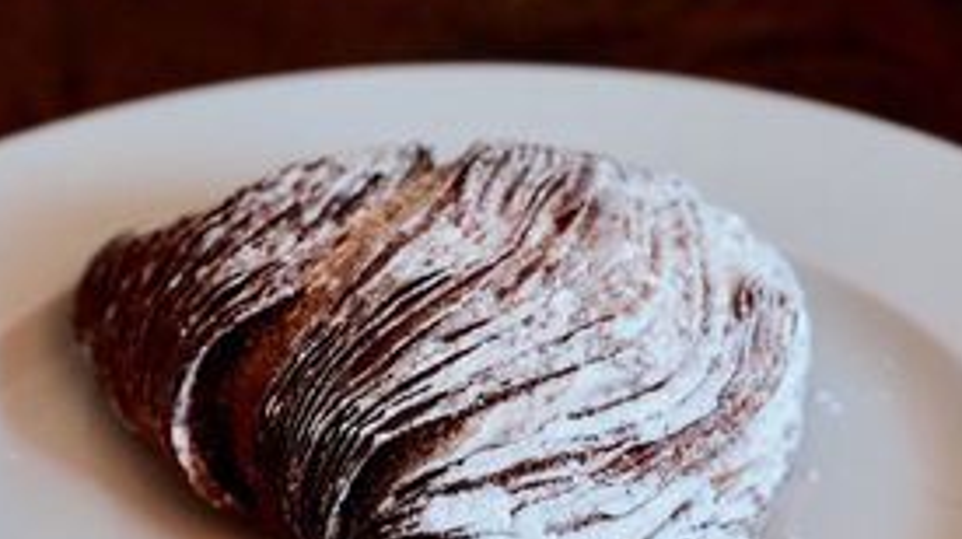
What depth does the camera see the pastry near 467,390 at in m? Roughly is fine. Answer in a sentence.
The pastry near 467,390 sits about 0.42 m away.
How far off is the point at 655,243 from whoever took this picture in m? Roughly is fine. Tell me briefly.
About 0.44 m from the camera.
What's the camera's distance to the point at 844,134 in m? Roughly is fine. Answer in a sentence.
The depth is 0.52 m.
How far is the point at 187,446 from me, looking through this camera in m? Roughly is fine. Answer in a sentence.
It's roughly 0.44 m from the lens.
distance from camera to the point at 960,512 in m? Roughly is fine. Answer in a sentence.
It's about 0.44 m away.
